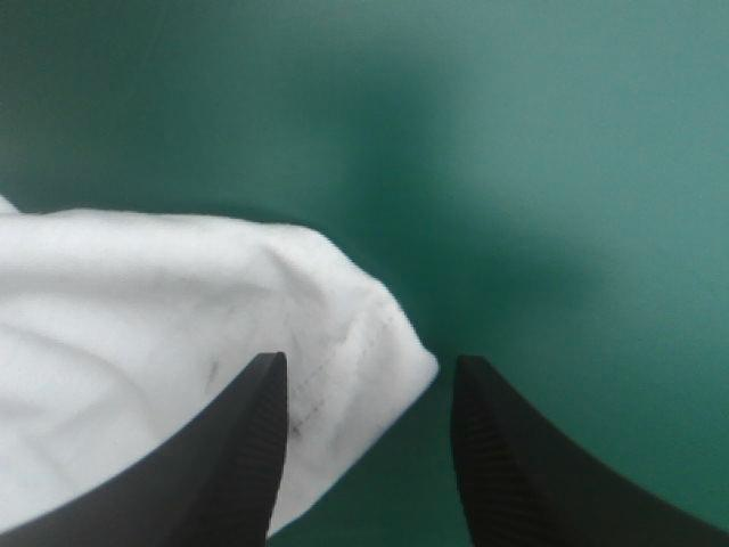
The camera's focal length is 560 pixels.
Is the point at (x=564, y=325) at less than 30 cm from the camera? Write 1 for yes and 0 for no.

1

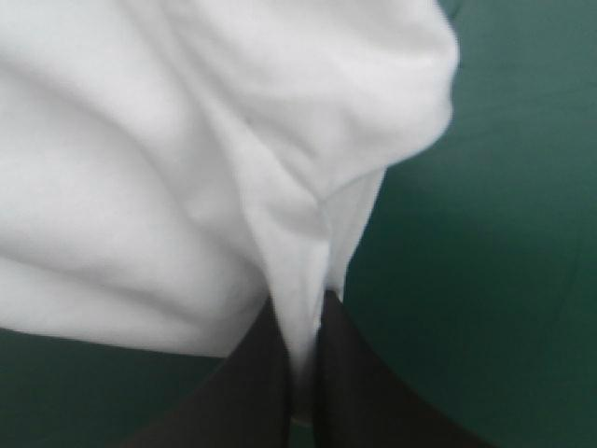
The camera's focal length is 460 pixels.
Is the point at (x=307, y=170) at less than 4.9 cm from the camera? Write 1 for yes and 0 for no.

0

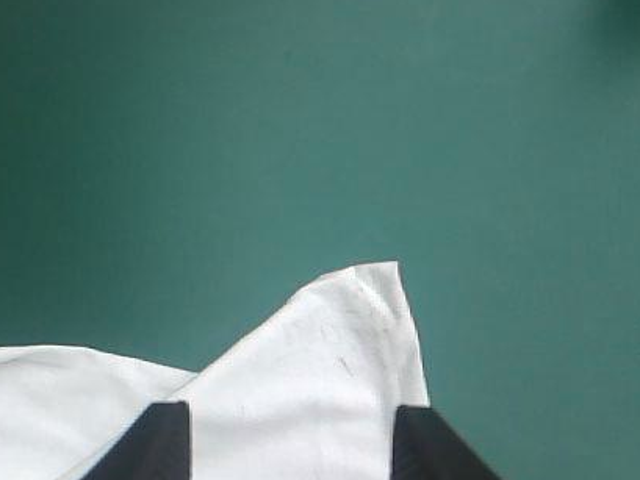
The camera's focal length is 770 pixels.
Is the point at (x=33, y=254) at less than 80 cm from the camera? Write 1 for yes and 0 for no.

1

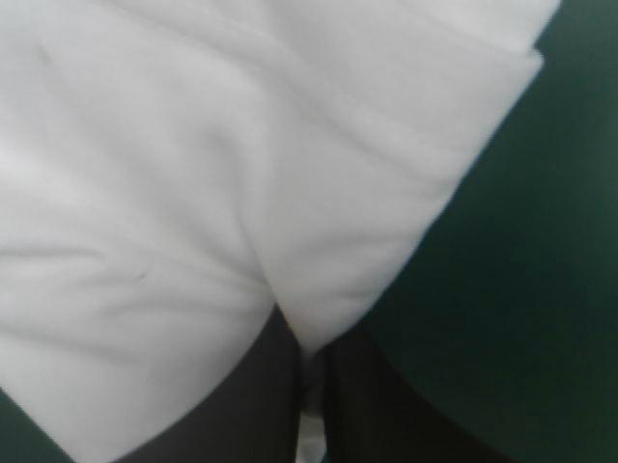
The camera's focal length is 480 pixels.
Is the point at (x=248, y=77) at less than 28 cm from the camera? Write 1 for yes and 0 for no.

1

